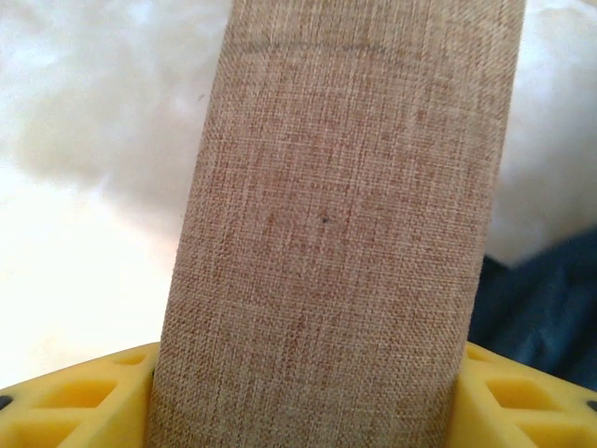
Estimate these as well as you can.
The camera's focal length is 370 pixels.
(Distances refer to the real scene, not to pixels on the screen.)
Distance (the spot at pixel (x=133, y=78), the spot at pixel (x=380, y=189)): 11.4cm
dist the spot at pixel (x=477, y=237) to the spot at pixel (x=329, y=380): 3.6cm
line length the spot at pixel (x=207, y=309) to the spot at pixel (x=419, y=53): 5.7cm
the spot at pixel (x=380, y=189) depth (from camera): 6.2cm
